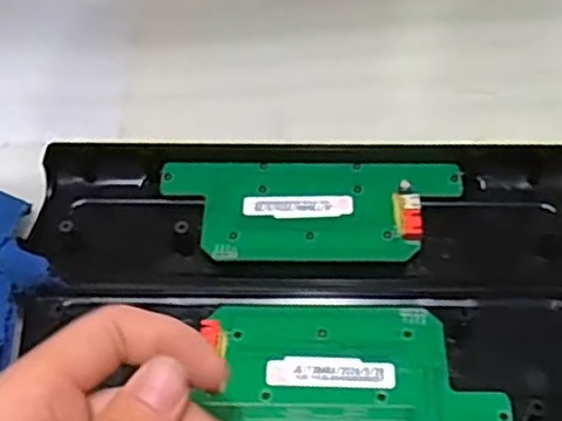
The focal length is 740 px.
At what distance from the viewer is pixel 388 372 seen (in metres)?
0.288

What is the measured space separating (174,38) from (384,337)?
221 mm

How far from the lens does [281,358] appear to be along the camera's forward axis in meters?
0.292

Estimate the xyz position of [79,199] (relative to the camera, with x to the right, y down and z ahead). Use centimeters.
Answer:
(-9.4, -0.5, 34.5)

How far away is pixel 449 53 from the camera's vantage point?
1.376ft

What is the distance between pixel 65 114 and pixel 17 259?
4.05 inches

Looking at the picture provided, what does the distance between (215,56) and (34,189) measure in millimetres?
129

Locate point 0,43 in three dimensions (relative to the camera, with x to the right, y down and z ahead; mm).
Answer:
(-160, -95, 423)

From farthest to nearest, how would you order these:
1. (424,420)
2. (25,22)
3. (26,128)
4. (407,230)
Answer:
(25,22)
(26,128)
(407,230)
(424,420)

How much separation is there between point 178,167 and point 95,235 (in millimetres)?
49

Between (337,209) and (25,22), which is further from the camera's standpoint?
(25,22)

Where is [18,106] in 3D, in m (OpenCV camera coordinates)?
(-0.139, -0.055, 0.394)

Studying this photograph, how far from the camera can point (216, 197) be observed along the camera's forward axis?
341 mm

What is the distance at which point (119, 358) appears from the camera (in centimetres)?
22.5

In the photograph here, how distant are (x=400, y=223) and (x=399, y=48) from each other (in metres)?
0.140

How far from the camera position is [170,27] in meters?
0.428

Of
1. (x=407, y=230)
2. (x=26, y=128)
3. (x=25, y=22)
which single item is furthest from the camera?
(x=25, y=22)

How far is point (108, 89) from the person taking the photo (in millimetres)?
397

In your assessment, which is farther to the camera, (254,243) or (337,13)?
(337,13)

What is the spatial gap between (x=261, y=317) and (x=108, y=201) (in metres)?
0.098

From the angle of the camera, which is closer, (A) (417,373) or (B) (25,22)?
(A) (417,373)

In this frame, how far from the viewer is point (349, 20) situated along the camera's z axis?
44.2 cm

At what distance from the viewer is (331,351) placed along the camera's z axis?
0.963ft
